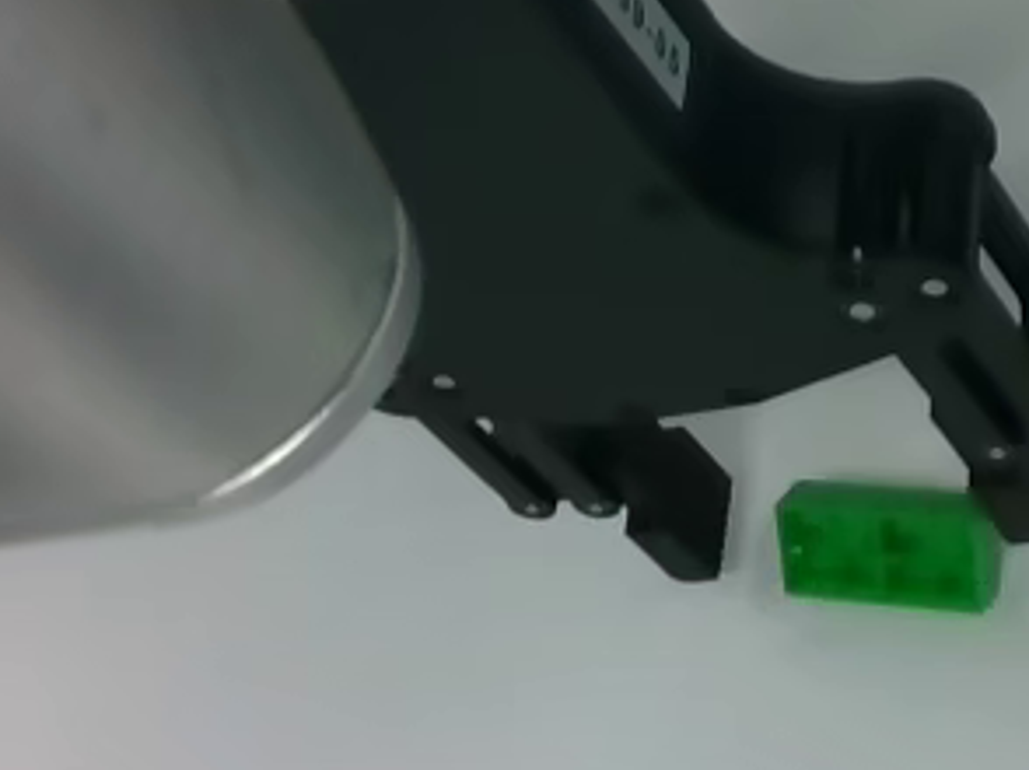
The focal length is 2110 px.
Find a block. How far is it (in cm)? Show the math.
Position in the image: (890, 554)
Opposite edges: (779, 534), (1002, 555)
Apparent size = √((1002 - 779)² + (555 - 534)²) = 224 px
Actual size ≈ 3.4 cm
Depth = focal length × actual size / apparent size = 2110 × 3.4 / 224 = 32.0 cm
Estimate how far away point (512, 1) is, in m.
0.194
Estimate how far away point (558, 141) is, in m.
0.213
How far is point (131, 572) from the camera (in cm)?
37.2
